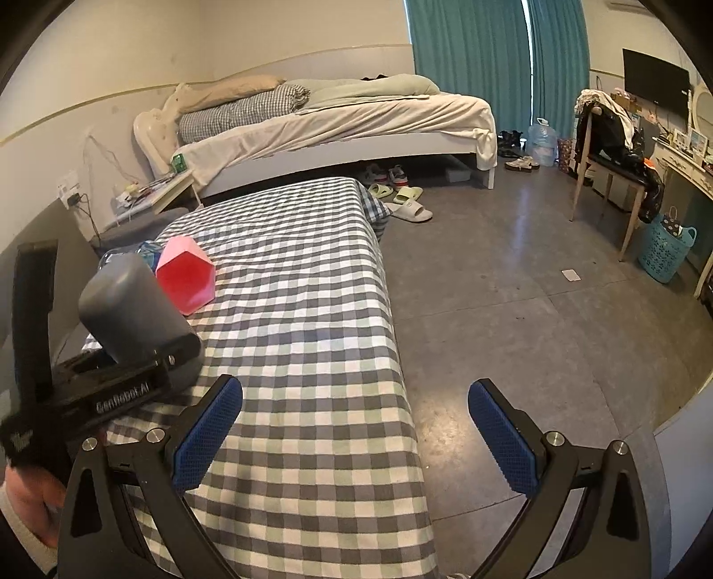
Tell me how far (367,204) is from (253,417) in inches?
16.15

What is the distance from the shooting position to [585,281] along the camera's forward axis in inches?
34.05

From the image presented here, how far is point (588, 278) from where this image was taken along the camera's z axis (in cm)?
87.6

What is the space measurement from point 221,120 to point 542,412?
207.8 centimetres

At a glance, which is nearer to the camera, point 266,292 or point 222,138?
point 266,292

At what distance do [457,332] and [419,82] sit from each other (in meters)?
1.857

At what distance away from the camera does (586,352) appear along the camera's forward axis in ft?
2.142

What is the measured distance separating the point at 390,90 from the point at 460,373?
1859 mm

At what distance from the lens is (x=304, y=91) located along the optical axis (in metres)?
1.449

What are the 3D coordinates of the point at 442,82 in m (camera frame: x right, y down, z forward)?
(0.931, -2.369, 2.208)

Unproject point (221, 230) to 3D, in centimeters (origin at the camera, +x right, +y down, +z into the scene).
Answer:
(-20.3, -10.3, 36.6)

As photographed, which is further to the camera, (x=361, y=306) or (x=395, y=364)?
(x=361, y=306)

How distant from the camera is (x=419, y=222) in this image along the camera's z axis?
1296 mm

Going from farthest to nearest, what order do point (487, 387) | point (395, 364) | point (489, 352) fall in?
point (489, 352) > point (395, 364) > point (487, 387)

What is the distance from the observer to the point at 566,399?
571mm

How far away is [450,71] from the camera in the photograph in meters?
2.103

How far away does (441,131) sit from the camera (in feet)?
4.223
